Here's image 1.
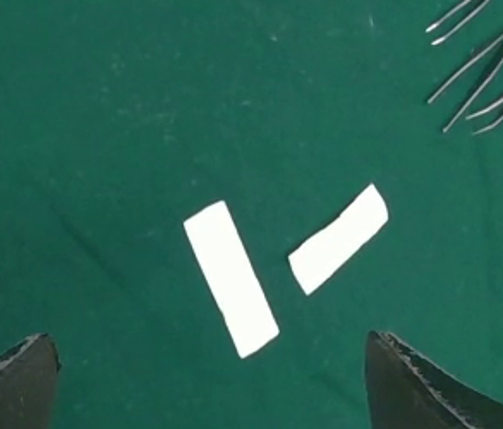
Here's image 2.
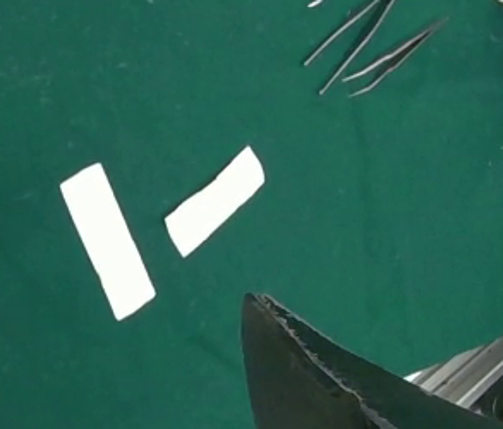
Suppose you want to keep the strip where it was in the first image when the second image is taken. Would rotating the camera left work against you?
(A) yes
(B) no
(B)
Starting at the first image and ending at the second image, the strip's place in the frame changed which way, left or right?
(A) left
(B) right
(A)
